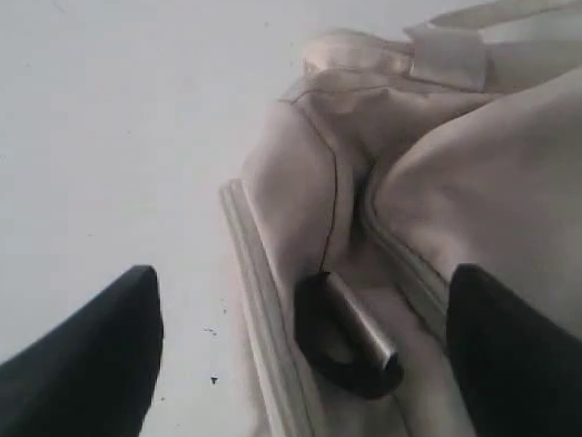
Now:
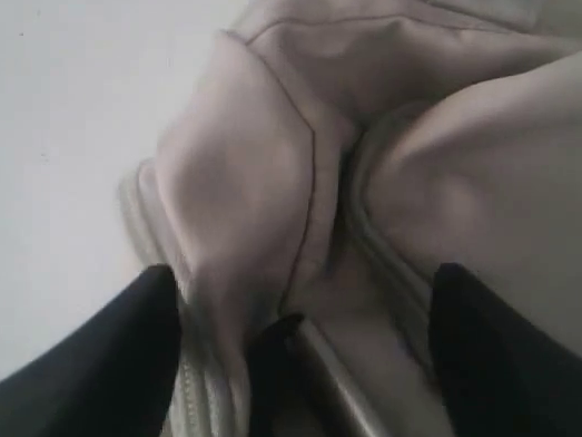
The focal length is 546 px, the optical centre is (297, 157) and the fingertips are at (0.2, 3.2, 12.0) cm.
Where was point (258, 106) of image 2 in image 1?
[300, 138]
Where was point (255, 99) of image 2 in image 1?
[298, 134]
